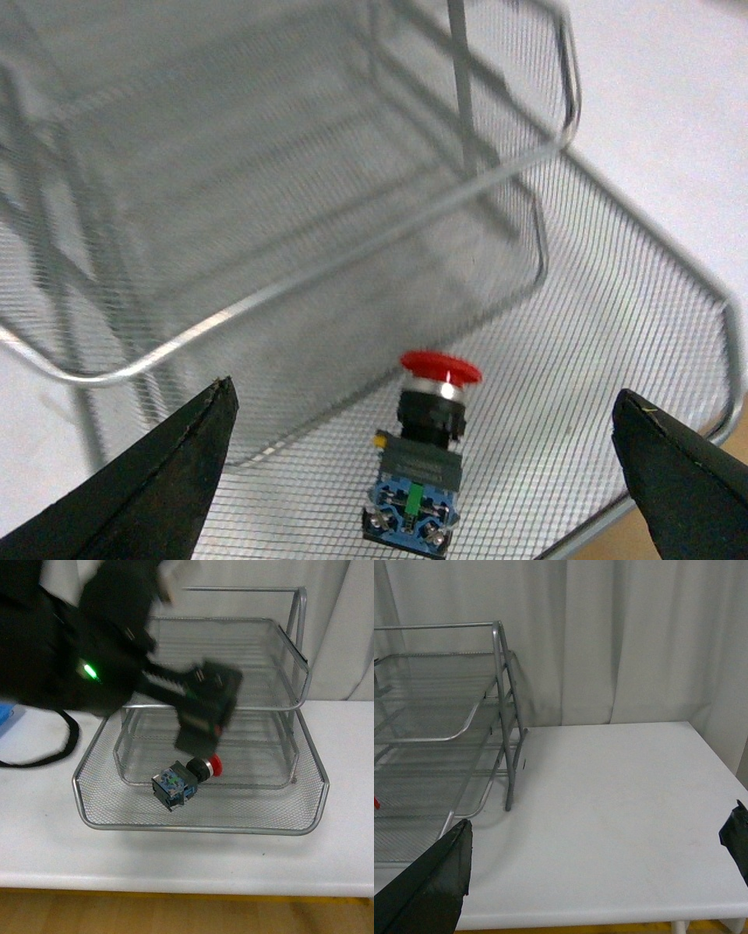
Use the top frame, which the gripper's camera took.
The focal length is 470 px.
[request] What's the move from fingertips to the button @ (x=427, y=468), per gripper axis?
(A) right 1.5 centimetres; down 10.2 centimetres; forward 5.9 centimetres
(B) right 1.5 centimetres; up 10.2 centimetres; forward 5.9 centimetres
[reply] (A)
